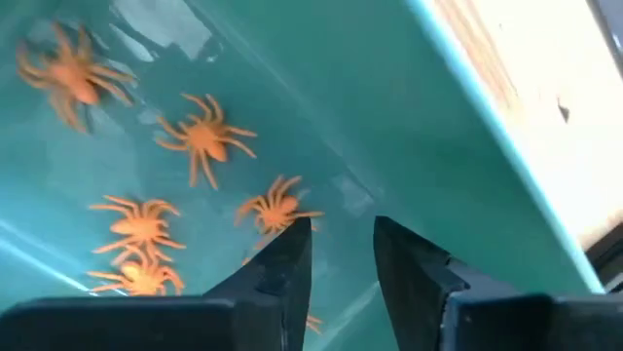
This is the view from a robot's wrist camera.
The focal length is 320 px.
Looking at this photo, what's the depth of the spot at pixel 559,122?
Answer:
15.9 cm
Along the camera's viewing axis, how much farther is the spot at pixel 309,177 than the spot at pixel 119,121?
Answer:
2.3 cm
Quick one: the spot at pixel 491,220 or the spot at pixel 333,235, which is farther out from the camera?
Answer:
the spot at pixel 333,235
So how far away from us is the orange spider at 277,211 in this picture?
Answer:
13.3 cm
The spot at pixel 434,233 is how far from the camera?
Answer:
13.9 cm
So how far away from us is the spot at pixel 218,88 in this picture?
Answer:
11.4 cm
